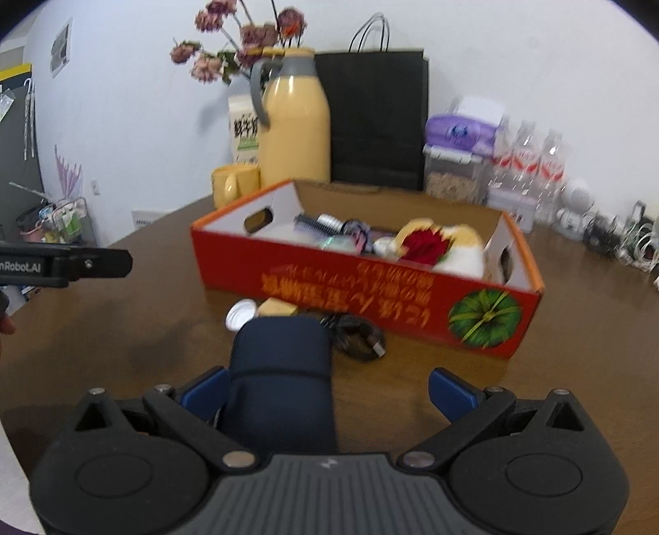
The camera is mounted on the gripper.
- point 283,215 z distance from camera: 435 millimeters
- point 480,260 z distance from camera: 283 millimeters
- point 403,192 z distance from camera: 406 millimeters
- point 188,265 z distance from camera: 371 millimeters
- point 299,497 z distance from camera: 45 millimeters
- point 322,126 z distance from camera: 496 millimeters
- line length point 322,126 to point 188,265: 343 millimeters
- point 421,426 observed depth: 185 millimeters
